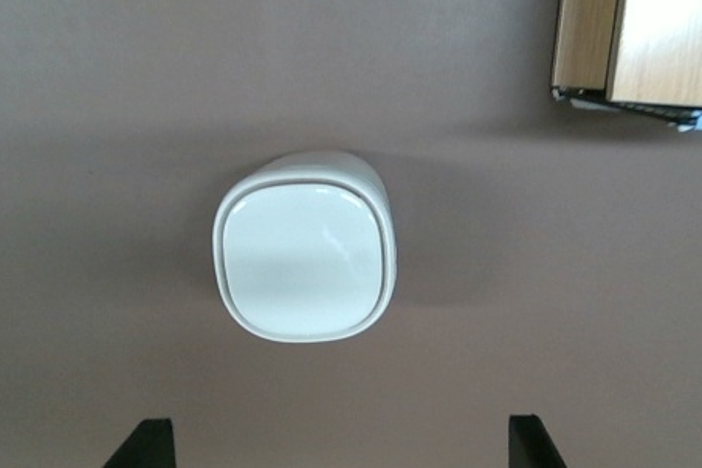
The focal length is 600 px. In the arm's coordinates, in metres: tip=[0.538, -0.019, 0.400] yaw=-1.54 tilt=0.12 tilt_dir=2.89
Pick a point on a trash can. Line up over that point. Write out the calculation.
Trash can: at (302, 264)
Where the gripper would land: (391, 157)
Error right in the picture ≈ -0.062 m
Error up in the picture ≈ -0.055 m
Picture right, in the arm's axes = (cos(yaw), sin(yaw)) = (cos(-1.54), sin(-1.54)) = (0.031, -1.000)
Picture up, in the arm's axes = (-sin(yaw), cos(yaw)) = (1.000, 0.031)
Move = error right · picture right + error up · picture up = -0.062 · (0.031, -1.000) + (-0.055) · (1.000, 0.031) = (-0.057, 0.060) m
New position = tip + move = (0.538, -0.019) + (-0.057, 0.060) = (0.481, 0.041) m
Distance to move = √((-0.057)² + 0.060²) = 0.083 m
Lined up already (within 0.02 m)? 0.083 ≥ 0.02, so no
